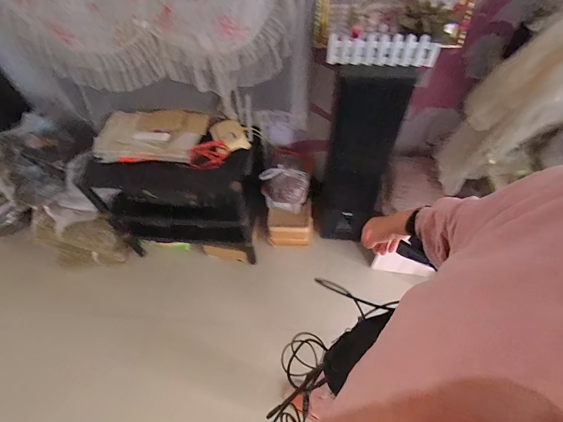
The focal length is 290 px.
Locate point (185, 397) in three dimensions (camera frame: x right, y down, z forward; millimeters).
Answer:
(-376, 728, 1143)

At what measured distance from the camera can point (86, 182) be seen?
1.136 meters

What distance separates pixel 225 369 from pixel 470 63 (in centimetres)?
151.7

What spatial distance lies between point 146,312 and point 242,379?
0.584 m

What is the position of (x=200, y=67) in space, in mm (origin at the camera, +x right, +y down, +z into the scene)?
(-300, -533, 1087)

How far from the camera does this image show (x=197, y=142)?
114.7cm

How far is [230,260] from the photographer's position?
1.515 metres

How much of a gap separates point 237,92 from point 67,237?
1033mm

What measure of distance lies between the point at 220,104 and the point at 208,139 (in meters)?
0.167

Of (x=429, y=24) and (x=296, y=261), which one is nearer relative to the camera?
(x=429, y=24)

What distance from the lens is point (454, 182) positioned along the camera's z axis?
1.095 meters

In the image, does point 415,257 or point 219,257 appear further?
point 219,257

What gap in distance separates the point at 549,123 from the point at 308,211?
91.2 cm

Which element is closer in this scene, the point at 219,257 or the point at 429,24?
the point at 429,24

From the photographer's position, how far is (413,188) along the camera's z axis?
48.53 inches

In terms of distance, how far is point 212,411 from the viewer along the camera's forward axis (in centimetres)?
111.6

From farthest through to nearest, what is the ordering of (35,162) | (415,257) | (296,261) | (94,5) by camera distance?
(296,261), (35,162), (94,5), (415,257)

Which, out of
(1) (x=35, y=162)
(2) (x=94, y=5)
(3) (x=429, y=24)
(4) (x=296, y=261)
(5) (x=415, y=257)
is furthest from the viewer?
(4) (x=296, y=261)

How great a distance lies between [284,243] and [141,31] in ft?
3.484

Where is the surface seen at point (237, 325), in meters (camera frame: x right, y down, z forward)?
(-0.201, 0.519, 1.325)

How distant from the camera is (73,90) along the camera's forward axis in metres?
1.210

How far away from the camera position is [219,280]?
151.0cm

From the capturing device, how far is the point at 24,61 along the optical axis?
3.718ft
